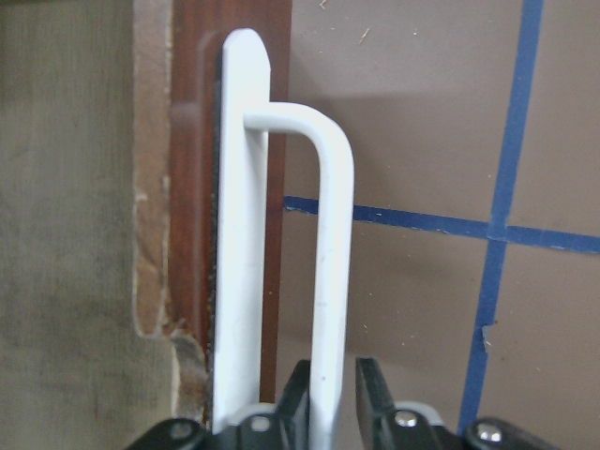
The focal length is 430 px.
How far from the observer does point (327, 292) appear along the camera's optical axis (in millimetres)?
144

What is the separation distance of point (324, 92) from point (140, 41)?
0.167 metres

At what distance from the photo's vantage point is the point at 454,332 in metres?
0.261

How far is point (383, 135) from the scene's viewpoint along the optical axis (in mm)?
270

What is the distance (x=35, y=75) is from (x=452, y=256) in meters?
0.244

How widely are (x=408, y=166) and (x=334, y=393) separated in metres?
0.162

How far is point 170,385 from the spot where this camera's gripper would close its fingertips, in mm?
66

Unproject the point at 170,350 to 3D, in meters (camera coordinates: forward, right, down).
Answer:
(0.169, -0.053, 0.050)

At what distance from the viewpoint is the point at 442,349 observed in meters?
0.264

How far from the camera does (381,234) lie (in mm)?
275

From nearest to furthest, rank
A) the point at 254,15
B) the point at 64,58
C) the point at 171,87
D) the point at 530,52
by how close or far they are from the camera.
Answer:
the point at 171,87
the point at 254,15
the point at 64,58
the point at 530,52

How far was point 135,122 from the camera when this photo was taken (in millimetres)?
137

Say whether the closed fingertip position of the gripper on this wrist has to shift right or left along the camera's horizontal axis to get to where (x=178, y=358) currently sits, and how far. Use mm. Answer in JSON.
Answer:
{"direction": "left", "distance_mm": 55}

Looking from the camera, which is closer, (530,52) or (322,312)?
(322,312)

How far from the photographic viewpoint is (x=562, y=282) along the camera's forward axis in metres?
0.236

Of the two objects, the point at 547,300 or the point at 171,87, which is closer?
the point at 171,87

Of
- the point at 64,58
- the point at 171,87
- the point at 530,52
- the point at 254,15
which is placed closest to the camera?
the point at 171,87

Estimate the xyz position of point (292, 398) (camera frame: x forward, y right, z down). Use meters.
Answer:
(0.128, -0.004, 0.052)

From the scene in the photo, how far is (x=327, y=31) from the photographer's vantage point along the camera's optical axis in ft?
0.917

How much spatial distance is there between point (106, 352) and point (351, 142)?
0.599 ft

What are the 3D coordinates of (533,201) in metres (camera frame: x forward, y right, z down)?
(0.239, 0.126, -0.012)

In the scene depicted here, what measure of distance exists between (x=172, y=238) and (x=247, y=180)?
33 mm

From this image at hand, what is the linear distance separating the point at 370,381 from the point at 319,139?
7.9cm

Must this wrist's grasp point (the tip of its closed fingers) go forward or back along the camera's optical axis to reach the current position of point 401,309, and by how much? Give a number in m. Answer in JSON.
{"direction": "forward", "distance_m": 0.113}

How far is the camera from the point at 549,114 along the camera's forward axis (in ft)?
0.766

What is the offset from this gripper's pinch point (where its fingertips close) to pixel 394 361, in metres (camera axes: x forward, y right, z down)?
(0.117, 0.046, 0.029)
